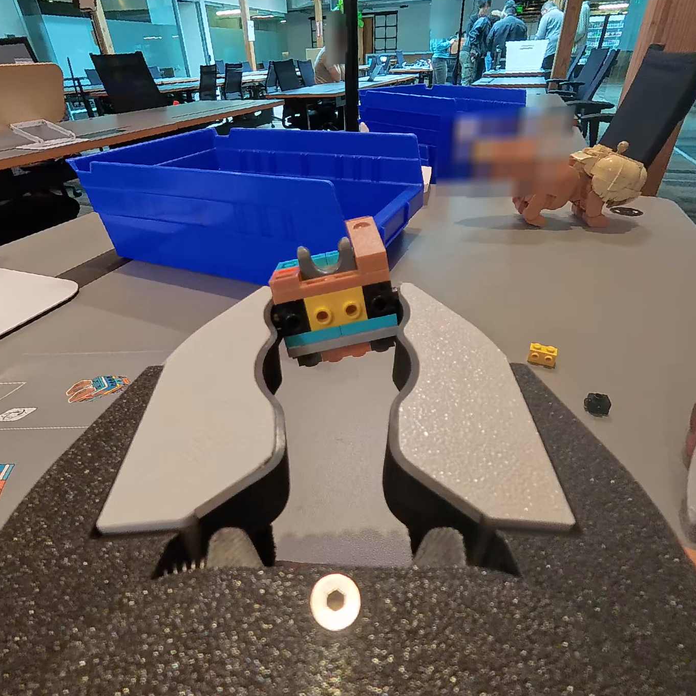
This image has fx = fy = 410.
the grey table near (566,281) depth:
0.370 m.
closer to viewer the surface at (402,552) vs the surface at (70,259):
The surface at (402,552).
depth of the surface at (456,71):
4.516 m.
